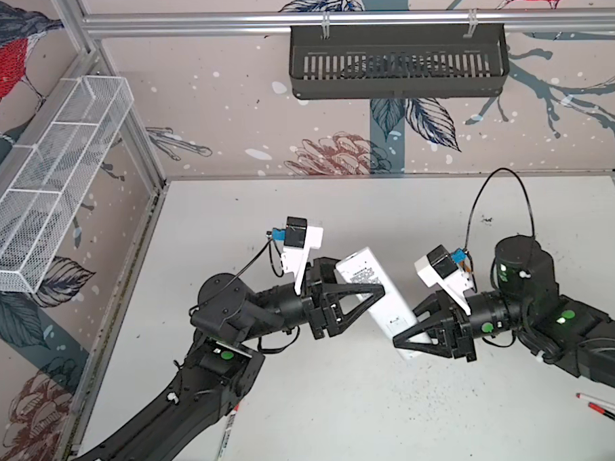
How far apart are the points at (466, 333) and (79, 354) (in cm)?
79.6
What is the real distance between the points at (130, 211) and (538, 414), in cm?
101.7
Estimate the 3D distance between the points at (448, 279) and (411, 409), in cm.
35.5
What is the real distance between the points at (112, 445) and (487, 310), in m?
0.451
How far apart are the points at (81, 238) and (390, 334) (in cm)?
70.0
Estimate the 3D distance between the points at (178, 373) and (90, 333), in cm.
56.3
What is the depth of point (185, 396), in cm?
54.4
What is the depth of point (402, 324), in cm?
66.1
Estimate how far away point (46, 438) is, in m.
0.866
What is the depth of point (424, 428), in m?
0.849
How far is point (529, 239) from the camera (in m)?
0.634
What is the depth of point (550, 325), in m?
0.605
